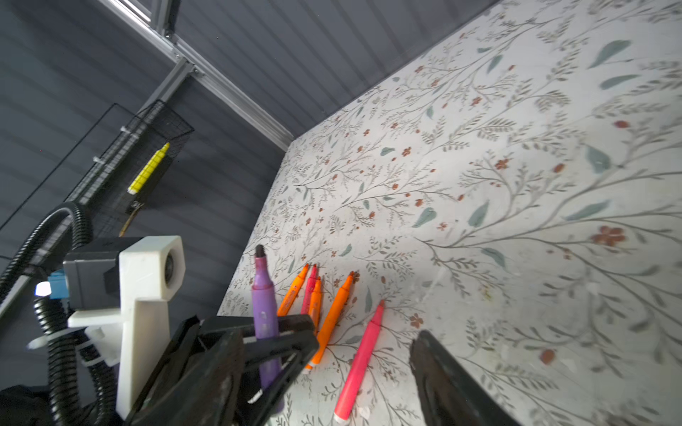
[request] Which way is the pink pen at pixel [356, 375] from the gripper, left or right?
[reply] Right, that's it.
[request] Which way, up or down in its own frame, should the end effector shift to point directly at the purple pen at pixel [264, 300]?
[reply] The gripper should go down.
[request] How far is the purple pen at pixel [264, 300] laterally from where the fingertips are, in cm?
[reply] Looks like 4.0 cm to the left.
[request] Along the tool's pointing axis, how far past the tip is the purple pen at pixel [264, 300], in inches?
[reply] I'd say 2.0 in.
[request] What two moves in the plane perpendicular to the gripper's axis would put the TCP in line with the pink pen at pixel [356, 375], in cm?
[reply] The in-plane displacement from the gripper axis to the pink pen at pixel [356, 375] amounts to 3.2 cm to the right and 17.6 cm down.
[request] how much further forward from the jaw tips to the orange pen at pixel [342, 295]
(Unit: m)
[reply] About 0.176 m along the axis.
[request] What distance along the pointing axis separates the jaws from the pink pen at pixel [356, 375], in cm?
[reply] The pink pen at pixel [356, 375]: 9.0 cm.
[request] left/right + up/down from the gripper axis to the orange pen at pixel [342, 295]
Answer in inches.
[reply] It's 0.8 in to the right and 6.1 in down.
